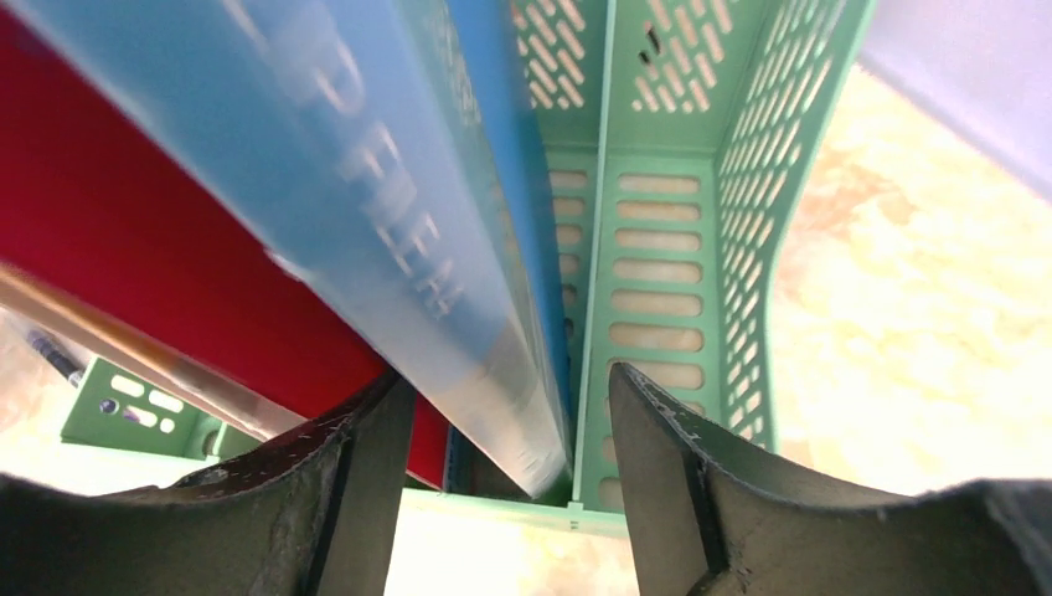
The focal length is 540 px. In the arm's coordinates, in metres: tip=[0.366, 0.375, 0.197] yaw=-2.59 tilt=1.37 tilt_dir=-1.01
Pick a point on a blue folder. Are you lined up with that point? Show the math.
Blue folder: at (410, 248)
Where the gripper would land, going straight down: (512, 375)
Gap right in the picture ≈ -0.010 m
Gap up in the picture ≈ -0.008 m (measured in the arm's xy plane; from this camera angle, the point appears above the landing spot)
Picture right, in the arm's axes = (cos(yaw), sin(yaw)) = (cos(-2.59), sin(-2.59)) = (-0.852, -0.524)
Picture up, in the arm's axes = (-sin(yaw), cos(yaw)) = (0.524, -0.852)
Move = gap right · picture right + gap up · picture up = -0.010 · (-0.852, -0.524) + (-0.008) · (0.524, -0.852) = (0.004, 0.012) m
Target = tip + move = (0.366, 0.375) + (0.004, 0.012) = (0.370, 0.387) m
Distance to move = √(0.004² + 0.012²) = 0.013 m
Lined up (within 0.02 m)? 0.013 < 0.02, so yes
